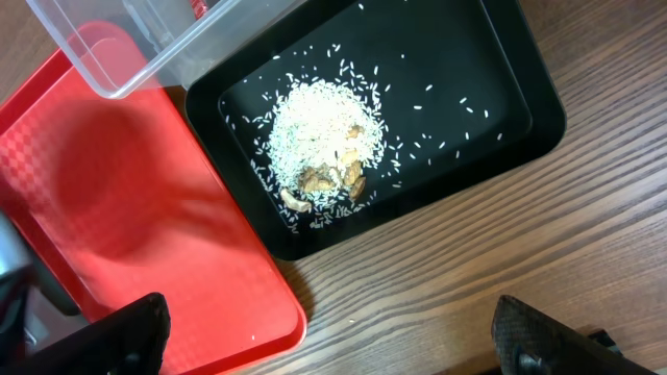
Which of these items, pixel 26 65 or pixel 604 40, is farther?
pixel 26 65

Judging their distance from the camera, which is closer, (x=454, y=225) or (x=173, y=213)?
(x=454, y=225)

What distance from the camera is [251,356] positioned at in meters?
0.409

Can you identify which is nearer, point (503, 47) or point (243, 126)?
point (503, 47)

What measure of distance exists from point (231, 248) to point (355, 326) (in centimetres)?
16.4

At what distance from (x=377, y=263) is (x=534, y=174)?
165mm

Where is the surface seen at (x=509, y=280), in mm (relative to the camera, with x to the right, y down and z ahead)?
(171, 90, 321)

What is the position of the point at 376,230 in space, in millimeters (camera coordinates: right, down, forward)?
(46, 44, 337)

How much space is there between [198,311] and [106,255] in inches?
5.46

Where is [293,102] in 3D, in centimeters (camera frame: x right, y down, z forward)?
(-3.4, -7.8, 31.6)

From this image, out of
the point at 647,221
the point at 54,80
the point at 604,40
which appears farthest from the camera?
the point at 54,80

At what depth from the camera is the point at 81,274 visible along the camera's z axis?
44.8cm

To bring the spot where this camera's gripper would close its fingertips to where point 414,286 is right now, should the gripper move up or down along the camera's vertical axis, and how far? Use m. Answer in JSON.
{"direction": "down", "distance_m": 0.068}

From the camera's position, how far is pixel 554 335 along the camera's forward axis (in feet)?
0.230

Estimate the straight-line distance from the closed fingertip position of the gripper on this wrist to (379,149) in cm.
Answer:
23.0

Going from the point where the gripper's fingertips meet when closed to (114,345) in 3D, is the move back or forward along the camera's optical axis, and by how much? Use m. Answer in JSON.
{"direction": "back", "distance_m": 0.023}

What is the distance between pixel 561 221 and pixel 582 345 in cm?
27.7

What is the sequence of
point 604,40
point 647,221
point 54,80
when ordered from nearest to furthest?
point 604,40
point 647,221
point 54,80

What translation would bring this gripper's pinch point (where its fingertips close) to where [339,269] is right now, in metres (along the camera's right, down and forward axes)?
(0.010, 0.053, 0.264)

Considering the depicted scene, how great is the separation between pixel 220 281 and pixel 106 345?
348 mm

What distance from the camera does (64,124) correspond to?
383mm

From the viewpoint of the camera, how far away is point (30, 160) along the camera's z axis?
410mm

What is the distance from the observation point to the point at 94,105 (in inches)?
14.43

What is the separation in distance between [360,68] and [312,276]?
220 millimetres

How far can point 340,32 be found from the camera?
0.951ft

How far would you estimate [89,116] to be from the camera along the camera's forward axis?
0.372 meters

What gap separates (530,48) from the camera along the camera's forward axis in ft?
0.768
